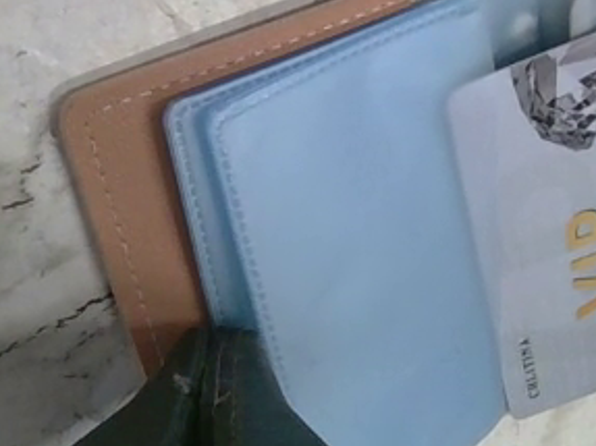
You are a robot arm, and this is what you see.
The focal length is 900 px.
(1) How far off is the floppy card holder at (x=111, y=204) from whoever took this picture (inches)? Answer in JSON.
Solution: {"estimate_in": 5.2}
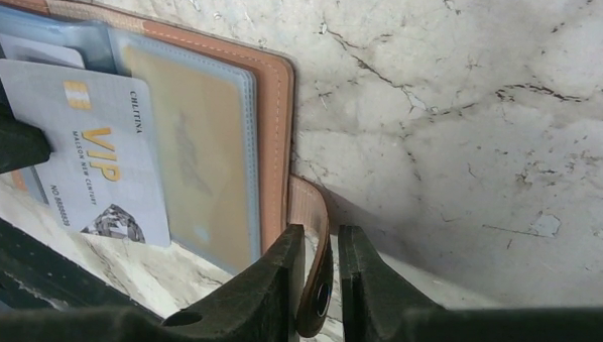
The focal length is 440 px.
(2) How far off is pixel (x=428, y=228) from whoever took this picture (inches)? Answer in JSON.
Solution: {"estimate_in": 5.3}
